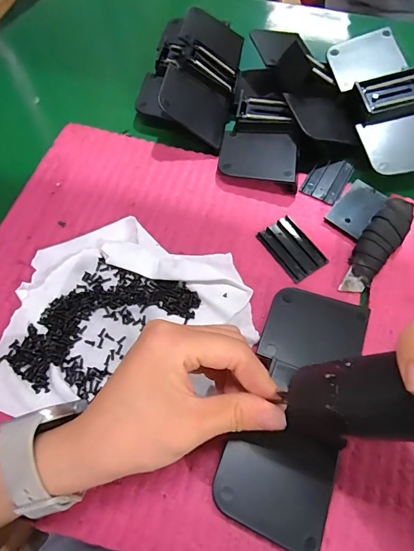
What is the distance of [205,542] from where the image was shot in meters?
0.244

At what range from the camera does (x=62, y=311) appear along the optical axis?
304 millimetres

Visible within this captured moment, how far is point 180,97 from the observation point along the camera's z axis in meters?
0.369

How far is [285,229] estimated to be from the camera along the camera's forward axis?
1.099 ft

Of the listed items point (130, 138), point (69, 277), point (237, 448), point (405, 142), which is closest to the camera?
point (237, 448)

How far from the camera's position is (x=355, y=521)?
250 mm

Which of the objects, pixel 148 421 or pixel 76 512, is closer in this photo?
pixel 148 421

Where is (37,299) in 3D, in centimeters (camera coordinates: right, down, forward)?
(-13.4, 1.9, 30.6)

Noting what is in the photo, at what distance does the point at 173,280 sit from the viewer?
30.7 centimetres

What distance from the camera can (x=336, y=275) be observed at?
32.2cm

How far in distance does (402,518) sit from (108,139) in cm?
39.2

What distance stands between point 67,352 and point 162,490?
0.390 feet

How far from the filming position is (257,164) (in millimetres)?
360

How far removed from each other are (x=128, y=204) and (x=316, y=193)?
0.172 metres

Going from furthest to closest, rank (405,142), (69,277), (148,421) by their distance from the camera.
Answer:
(405,142) → (69,277) → (148,421)

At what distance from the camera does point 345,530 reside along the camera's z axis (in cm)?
24.8

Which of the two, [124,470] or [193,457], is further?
[193,457]

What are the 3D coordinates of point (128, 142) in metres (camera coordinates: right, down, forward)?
(-0.078, -0.133, 0.387)

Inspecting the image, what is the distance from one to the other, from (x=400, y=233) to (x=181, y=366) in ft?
0.703

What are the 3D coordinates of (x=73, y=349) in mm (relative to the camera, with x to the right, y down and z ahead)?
(-101, 56, 294)

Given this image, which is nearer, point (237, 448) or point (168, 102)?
point (237, 448)

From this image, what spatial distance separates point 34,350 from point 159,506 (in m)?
0.142

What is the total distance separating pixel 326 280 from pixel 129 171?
208mm
